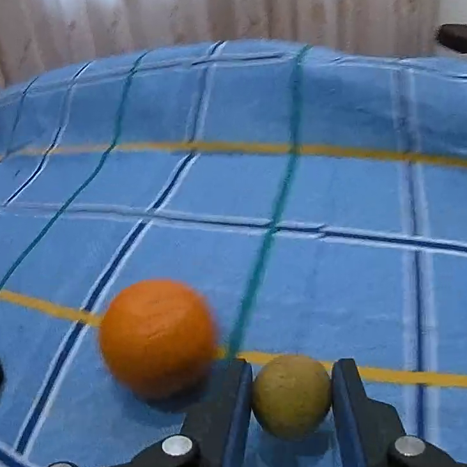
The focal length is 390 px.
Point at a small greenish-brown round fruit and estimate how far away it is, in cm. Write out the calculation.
Position in the image: (292, 384)
Endpoints: (291, 354), (291, 439)
Apparent size = 439 - 354 = 85 px
True size ≈ 2.6 cm
Depth = focal length · true size / apparent size = 390 · 2.6 / 85 = 11.9 cm
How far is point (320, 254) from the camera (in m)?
0.194
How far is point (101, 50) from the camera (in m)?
0.898
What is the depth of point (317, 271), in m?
0.186
